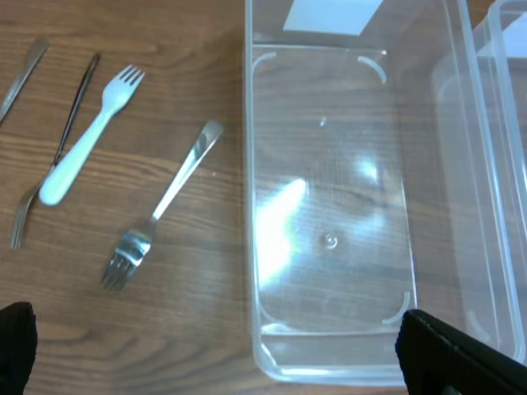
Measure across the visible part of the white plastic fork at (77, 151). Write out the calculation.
Physical size ~ 15.8 cm
Opposite edges: (44, 202), (134, 67)
Size in the image = sqrt((134 - 44)**2 + (202 - 67)**2) = 162 px
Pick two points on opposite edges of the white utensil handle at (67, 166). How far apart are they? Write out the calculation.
Physical size ~ 10.3 cm
Opposite edges: (44, 204), (103, 111)
Size in the image = sqrt((103 - 44)**2 + (204 - 111)**2) = 110 px
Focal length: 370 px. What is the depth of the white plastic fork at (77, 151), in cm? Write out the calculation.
Depth = focal length * physical size / size in the image = 370 * 15.8 / 162 = 36.1 cm
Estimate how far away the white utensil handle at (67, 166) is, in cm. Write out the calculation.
Depth = focal length * physical size / size in the image = 370 * 10.3 / 110 = 34.6 cm
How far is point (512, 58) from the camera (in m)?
0.394
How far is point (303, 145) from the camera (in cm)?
37.3
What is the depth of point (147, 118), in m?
0.366
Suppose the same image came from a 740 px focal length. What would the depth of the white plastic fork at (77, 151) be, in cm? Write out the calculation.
Depth = focal length * physical size / size in the image = 740 * 15.8 / 162 = 72.2 cm
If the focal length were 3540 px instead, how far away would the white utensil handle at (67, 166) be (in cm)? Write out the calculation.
Depth = focal length * physical size / size in the image = 3540 * 10.3 / 110 = 331.5 cm
